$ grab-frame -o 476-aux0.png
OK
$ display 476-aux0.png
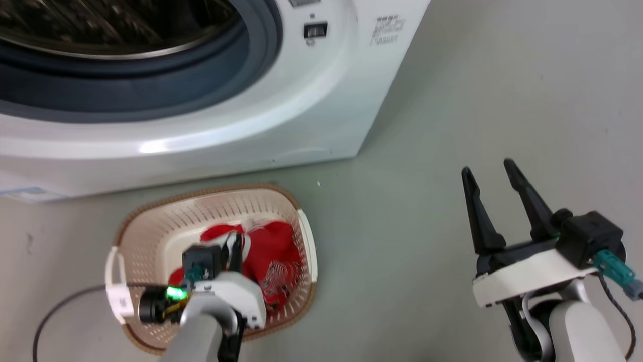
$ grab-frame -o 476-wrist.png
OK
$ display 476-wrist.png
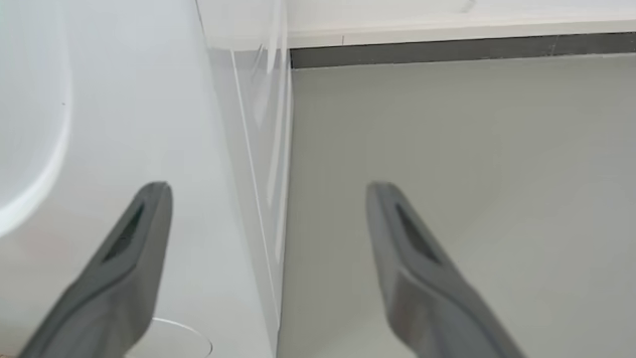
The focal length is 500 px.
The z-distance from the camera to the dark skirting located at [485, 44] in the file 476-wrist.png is eight hundred eighty-eight millimetres.
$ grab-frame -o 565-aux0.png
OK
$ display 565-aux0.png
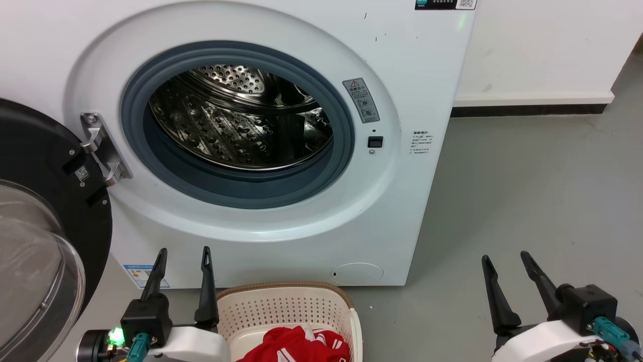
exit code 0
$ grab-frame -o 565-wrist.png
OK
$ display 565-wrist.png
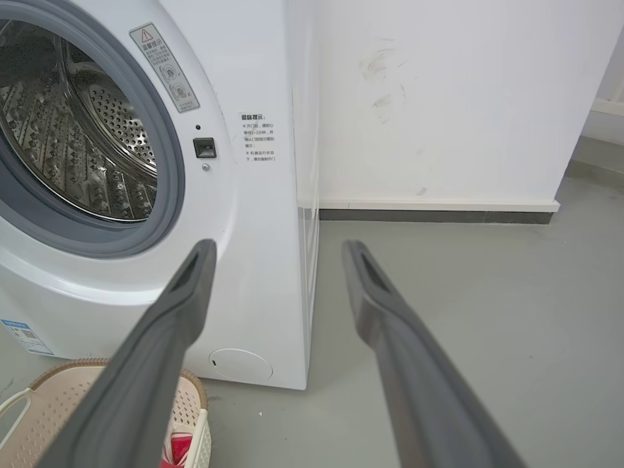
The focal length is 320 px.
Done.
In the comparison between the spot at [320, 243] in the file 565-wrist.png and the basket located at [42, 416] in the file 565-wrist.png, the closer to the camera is the basket located at [42, 416] in the file 565-wrist.png.
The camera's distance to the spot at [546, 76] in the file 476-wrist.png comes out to eight hundred seventy-one millimetres.
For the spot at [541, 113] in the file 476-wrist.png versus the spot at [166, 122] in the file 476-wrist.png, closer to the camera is the spot at [166, 122] in the file 476-wrist.png.
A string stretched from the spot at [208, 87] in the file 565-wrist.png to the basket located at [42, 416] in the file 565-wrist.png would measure five hundred sixty-five millimetres.
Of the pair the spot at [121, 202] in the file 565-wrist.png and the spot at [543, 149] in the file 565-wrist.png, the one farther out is the spot at [543, 149] in the file 565-wrist.png.
